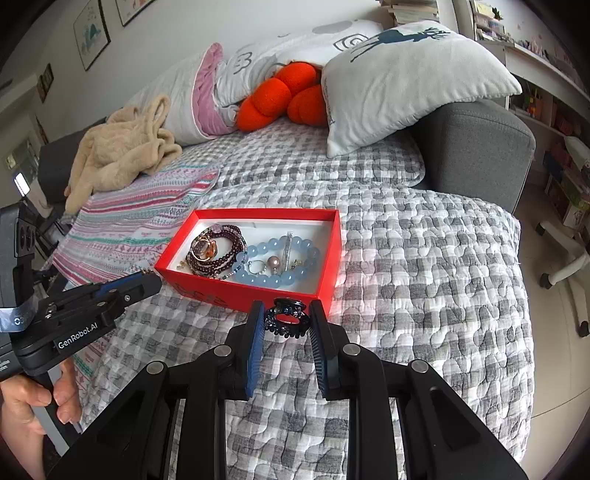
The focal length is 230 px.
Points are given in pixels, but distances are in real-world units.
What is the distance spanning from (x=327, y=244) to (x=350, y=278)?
0.05 metres

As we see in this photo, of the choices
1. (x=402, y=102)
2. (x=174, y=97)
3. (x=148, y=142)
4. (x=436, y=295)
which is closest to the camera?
(x=436, y=295)

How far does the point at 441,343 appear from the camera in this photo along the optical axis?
0.493ft

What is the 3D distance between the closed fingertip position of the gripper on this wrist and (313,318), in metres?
0.03

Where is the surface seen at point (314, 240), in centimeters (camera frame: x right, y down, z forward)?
(2.4, -0.8, 20.7)

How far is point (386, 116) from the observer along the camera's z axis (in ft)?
0.99

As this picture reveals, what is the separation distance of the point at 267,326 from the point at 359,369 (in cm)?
6.2

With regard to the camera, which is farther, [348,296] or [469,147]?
[469,147]

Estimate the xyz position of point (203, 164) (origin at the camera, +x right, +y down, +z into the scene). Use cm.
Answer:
(-26.9, -26.9, 64.6)

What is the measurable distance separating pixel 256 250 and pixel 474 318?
22.3 cm

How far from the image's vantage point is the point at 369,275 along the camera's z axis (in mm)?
218

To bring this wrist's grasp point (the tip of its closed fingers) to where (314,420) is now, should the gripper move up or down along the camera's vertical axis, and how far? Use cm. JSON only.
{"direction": "down", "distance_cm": 9.4}

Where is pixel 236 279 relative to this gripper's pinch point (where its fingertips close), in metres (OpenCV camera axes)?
(-0.048, -0.009, 0.070)

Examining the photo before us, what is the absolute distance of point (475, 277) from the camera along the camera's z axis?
17.5cm

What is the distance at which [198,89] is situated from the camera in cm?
67.6

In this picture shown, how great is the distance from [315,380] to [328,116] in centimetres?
42.4

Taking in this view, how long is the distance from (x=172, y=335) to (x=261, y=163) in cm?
39.0

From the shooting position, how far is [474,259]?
187 millimetres

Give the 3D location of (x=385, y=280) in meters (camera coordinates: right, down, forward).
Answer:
(0.095, 0.030, 0.209)

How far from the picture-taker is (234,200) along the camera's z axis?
36.9 cm

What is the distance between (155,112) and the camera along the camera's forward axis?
679 mm

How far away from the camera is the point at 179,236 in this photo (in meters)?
0.25

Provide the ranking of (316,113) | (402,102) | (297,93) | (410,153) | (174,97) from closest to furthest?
(402,102) < (410,153) < (316,113) < (297,93) < (174,97)

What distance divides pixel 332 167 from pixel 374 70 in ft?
0.67

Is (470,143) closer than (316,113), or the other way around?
(470,143)

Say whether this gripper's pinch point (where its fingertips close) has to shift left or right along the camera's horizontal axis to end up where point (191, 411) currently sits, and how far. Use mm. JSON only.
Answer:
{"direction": "left", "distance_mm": 29}
